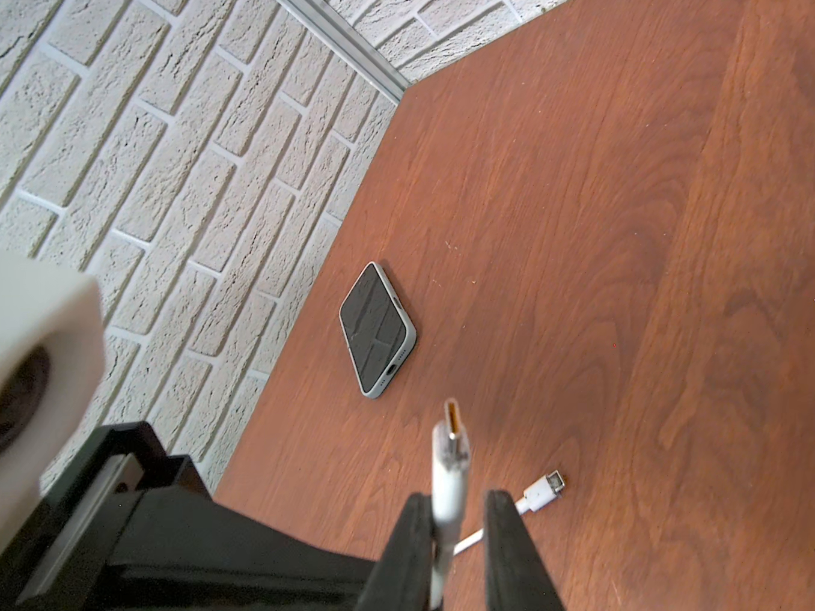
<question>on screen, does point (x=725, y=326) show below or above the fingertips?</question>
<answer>Point (x=725, y=326) appears above the fingertips in the image.</answer>
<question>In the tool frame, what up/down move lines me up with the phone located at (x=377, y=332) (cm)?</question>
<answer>It's 12.7 cm down in the gripper's frame.</answer>
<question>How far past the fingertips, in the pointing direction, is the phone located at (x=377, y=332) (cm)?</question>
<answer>27.2 cm more.</answer>
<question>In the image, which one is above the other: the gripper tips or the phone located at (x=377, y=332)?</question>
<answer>The phone located at (x=377, y=332) appears above the gripper tips in the image.</answer>
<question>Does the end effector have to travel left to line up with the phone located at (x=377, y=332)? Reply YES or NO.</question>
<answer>YES</answer>
